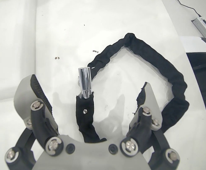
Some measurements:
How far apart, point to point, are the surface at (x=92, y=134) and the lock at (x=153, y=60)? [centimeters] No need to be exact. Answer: The distance of the surface at (x=92, y=134) from the lock at (x=153, y=60) is about 17 centimeters.
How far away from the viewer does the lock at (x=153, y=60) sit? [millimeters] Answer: From the viewpoint of this photo, the lock at (x=153, y=60) is 197 millimeters away.
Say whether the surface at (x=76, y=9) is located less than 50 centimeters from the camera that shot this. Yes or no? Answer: yes
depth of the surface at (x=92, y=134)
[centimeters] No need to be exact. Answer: Along the camera's viewing axis, the surface at (x=92, y=134) is 15 centimeters out.
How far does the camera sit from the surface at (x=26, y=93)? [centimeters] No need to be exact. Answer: The range from the camera to the surface at (x=26, y=93) is 8 centimeters.
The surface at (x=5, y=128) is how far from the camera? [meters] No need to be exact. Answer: The depth of the surface at (x=5, y=128) is 0.14 meters.
